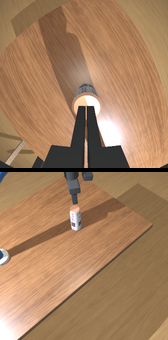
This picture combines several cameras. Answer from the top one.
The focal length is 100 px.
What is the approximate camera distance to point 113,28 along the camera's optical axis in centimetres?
26.4

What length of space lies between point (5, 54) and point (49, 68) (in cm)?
21.4

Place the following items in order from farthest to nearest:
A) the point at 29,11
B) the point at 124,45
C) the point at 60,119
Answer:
1. the point at 29,11
2. the point at 60,119
3. the point at 124,45

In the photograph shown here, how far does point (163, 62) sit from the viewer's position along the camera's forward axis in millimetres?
1039

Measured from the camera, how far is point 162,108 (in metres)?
0.30

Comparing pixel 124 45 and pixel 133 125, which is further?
pixel 133 125

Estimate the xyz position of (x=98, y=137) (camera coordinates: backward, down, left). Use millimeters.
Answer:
(-62, 39, -10)

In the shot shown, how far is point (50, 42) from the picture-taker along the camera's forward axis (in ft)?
0.90

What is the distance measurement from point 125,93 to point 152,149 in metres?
0.39

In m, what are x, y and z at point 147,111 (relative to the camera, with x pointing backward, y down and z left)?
(-0.301, 0.104, -0.242)

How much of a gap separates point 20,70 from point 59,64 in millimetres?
151

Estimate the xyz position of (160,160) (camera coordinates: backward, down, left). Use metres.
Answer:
(-0.356, 0.537, -0.529)

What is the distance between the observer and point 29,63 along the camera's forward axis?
0.28 m

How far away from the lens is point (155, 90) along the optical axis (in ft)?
0.95

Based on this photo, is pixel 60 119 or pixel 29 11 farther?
pixel 29 11

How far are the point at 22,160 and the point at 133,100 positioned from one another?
2.53m

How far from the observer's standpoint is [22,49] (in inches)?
10.87

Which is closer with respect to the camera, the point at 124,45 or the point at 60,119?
the point at 124,45

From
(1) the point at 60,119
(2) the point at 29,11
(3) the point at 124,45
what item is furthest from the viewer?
(2) the point at 29,11

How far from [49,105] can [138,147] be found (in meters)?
0.43

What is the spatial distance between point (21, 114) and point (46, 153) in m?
0.21

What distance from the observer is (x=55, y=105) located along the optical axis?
0.986 feet

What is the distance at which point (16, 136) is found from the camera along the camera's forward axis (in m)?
1.24
